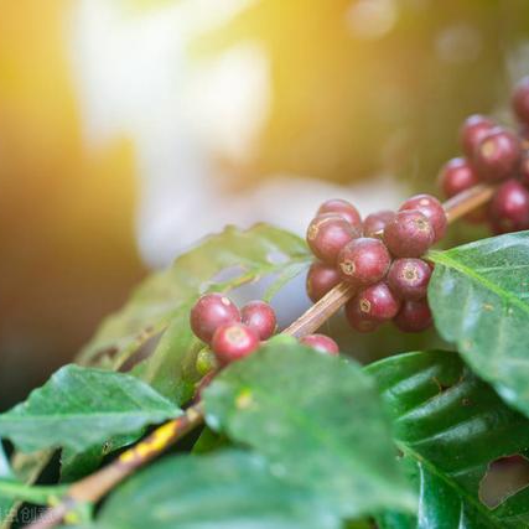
Query: What's the z-distance of the red coffee cherry located at 497,155 from the camera?
Result: 34.8 centimeters
Query: What's the z-distance of the spot at 157,297 from the camera?
Result: 34.9 centimeters
Query: What's the z-distance of the glossy green leaf located at 190,284 from the camera?
Result: 34.1 centimeters
Query: What's the z-distance of the spot at 124,405 from the camera?
Result: 27.0 centimeters
Query: What's the z-distance of the spot at 522,200 from the camera?
Result: 34.7 centimeters
